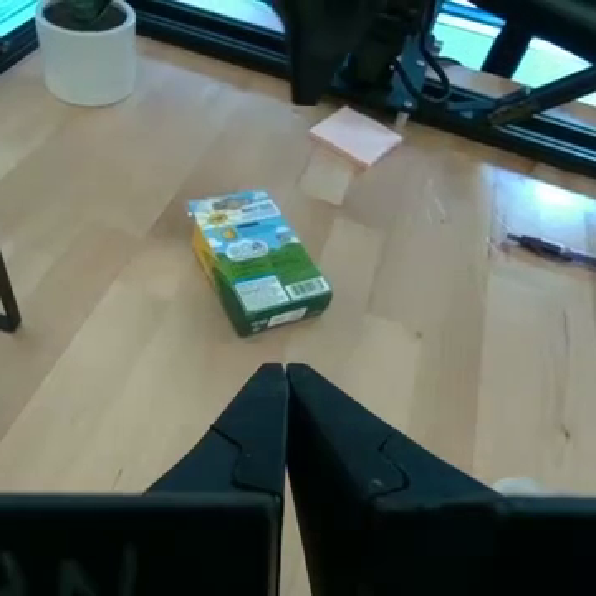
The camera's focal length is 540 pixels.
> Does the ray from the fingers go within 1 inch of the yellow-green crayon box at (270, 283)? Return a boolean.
false
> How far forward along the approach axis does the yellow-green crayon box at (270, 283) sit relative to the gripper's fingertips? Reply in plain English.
Ignoring sideways offset, the yellow-green crayon box at (270, 283) is ahead of the fingertips along the approach axis by 27.4 centimetres.
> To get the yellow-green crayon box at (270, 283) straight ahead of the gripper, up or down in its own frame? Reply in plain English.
For pointing at the yellow-green crayon box at (270, 283), the required vertical shift in gripper coordinates is down.
